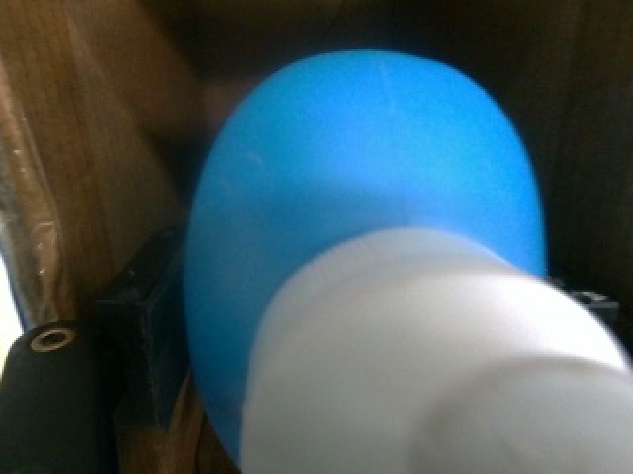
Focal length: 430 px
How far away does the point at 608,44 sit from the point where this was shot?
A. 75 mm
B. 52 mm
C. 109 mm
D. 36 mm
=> A
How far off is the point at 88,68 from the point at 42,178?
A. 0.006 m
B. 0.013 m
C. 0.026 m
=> C
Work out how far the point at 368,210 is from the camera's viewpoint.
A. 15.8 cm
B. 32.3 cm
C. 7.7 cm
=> C
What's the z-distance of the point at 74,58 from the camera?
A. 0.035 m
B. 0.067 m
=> B
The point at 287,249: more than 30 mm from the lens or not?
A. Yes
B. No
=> A
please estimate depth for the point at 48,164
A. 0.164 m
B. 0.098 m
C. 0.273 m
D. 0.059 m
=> D
